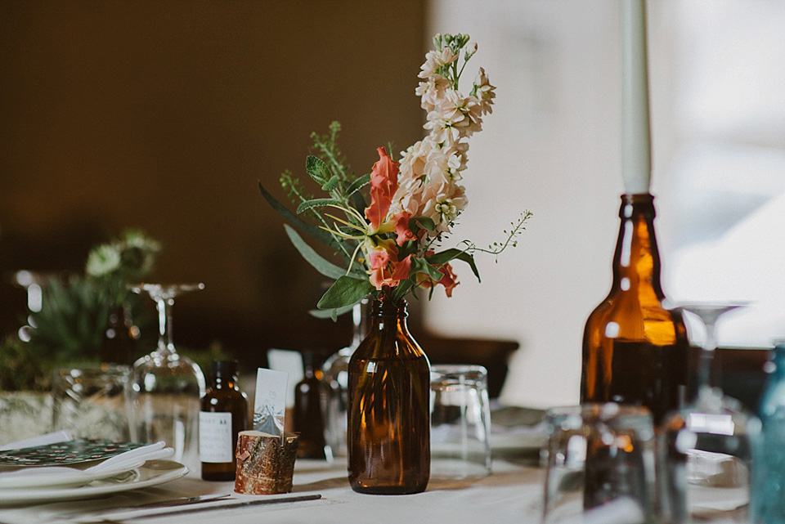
Does the camera see the surface at (637, 6) at a greater distance than the small glass tumbler at (599, 464)? Yes or no?
Answer: Yes
Does the camera see the brown beer bottle at (636, 325) at a greater distance than the clear wine glass at (167, 384)? Yes or no?
Answer: No
Does the camera see the blurred background bottle at (222, 422) at a greater distance than the surface at (697, 167)? Yes or no?
Answer: No
Does the camera see the surface at (625, 443) at a greater distance than the surface at (630, 365)? Yes or no?
Answer: No
Give me the depth of the small glass vase with flowers at (394, 263). (Unit: inches)
Answer: Looks like 43.3 inches.
Give the depth of the birch log candle holder at (265, 463) relative to the camera. (Unit: inches)
Answer: I'd say 43.6 inches.
